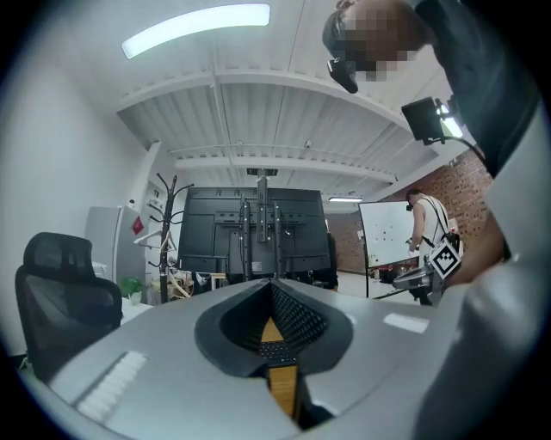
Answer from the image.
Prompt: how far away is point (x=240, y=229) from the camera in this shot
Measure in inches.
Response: 36 in

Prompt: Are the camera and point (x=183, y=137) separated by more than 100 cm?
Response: yes

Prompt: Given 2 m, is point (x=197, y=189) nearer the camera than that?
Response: yes

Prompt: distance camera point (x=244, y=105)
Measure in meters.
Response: 1.37 m

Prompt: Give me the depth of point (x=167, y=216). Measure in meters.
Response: 0.80 m

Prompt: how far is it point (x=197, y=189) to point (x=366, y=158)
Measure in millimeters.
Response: 3235 mm

